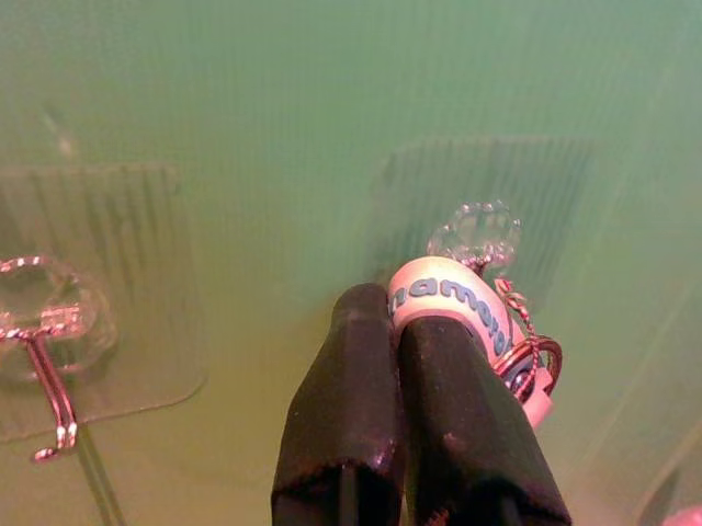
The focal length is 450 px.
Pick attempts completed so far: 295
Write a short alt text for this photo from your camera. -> Two dark gripper fingers beside a pale pink item with lettering and a cord, in front of a green surface with hooks on clear mounts.
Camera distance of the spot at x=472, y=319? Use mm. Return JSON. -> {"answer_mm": 92}
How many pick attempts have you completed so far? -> I have completed 295 pick attempts so far.
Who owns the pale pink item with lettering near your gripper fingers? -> I can't tell who owns it from the photo.
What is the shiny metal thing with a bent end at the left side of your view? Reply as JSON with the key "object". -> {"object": "hook"}
